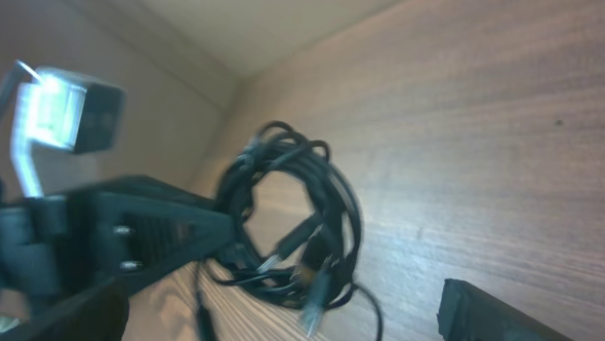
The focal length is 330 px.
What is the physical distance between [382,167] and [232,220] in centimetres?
25.6

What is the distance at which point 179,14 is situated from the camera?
0.814 meters

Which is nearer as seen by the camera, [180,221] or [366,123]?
[180,221]

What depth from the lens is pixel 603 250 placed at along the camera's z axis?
0.224 metres

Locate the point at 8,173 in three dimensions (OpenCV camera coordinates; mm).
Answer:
(-642, 6, 693)

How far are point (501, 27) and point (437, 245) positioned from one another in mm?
254

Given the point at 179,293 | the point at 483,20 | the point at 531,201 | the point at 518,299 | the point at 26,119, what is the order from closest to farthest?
the point at 26,119
the point at 518,299
the point at 531,201
the point at 483,20
the point at 179,293

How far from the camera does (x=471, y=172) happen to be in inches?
12.52

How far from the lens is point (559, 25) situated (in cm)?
32.4

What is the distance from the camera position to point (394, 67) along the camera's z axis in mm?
482

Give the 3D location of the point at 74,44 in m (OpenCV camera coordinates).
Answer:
(-0.542, -0.298, 0.762)

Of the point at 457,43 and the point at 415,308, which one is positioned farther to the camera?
the point at 457,43

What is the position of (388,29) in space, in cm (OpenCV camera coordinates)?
(13.7, -22.7, 54.2)

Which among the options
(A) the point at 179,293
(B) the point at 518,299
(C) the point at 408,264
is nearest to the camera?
(B) the point at 518,299

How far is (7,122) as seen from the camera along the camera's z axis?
689mm

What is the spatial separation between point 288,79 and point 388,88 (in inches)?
12.84

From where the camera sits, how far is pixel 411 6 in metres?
0.520

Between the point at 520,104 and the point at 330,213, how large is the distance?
0.244m

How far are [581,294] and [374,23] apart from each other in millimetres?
495

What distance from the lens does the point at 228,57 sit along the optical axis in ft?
2.966

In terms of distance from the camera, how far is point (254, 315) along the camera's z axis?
44.8 centimetres

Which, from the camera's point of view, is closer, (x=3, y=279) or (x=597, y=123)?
(x=3, y=279)

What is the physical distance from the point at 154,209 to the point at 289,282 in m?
0.087
